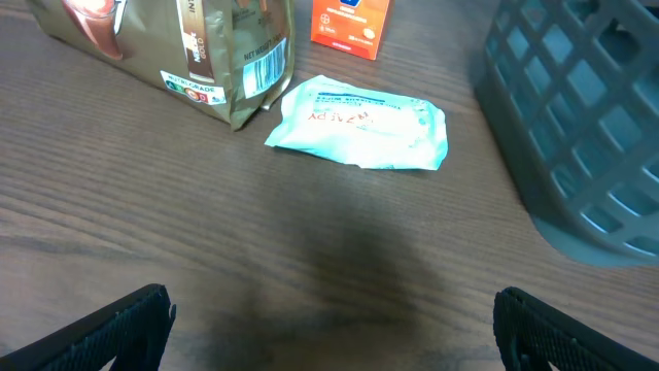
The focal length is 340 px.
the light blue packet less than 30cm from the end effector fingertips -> yep
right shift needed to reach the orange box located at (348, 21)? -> yep
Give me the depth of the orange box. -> 30.1cm
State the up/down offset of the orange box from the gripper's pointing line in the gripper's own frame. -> up by 7.4cm
